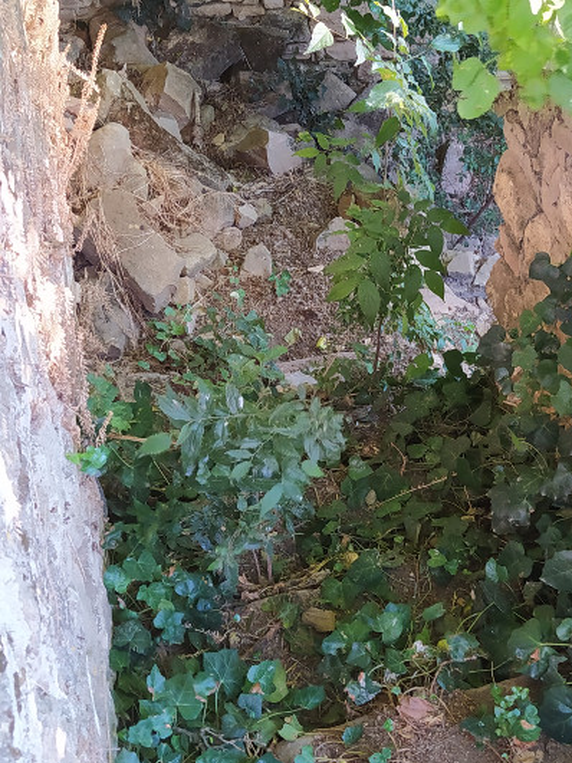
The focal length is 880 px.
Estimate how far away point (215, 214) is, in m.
4.262
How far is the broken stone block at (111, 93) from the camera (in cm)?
420.3
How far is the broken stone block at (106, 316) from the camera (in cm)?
343.2
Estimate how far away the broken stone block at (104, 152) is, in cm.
381.4
